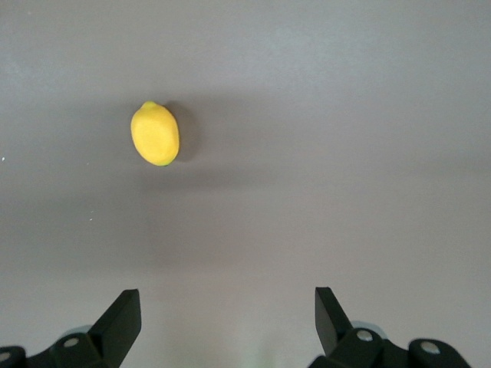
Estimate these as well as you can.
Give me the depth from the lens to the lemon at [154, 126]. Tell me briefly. I'd estimate 39.6 cm.
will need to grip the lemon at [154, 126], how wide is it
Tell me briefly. Looks like 6.2 cm.
